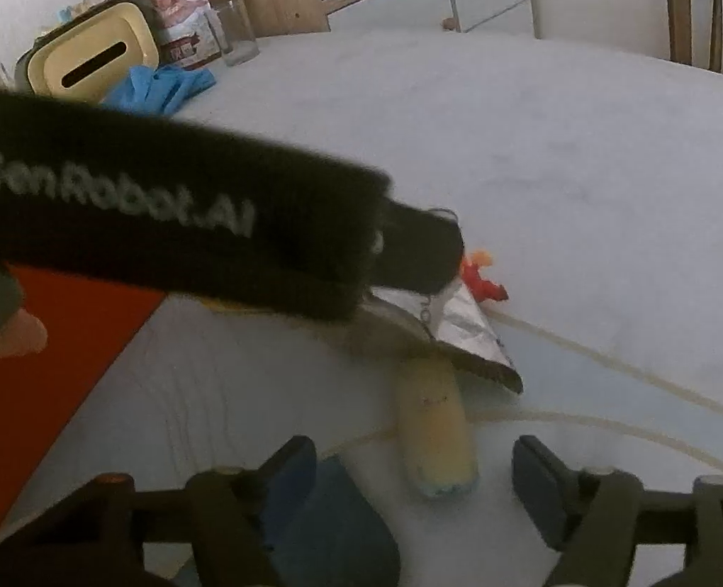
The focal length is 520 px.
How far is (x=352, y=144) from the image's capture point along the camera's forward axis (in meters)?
0.351

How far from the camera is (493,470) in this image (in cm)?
16.1

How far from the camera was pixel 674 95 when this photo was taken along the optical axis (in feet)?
0.985

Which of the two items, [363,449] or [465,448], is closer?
[465,448]

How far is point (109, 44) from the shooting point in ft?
1.933

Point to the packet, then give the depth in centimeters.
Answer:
(464, 337), 17.1 centimeters

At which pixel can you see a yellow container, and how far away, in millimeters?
[88,57], 575 millimeters

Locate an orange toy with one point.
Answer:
(483, 281)

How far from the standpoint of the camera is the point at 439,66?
0.417m

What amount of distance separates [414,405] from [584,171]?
0.171 meters

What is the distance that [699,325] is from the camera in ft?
0.571

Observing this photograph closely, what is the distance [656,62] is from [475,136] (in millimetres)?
183

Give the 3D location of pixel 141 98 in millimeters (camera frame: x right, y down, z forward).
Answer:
(-253, -222, 535)

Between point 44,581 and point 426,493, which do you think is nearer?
point 44,581

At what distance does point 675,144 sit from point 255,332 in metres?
0.253

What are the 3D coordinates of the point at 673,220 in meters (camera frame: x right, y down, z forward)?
(0.146, -0.037, 0.218)

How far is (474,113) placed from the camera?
33.9 centimetres

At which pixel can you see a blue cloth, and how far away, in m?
(159,86), 0.537 m

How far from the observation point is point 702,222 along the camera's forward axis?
0.212 m

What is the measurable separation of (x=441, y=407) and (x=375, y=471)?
33mm

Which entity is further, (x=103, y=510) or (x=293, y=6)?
(x=293, y=6)

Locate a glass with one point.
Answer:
[236, 32]
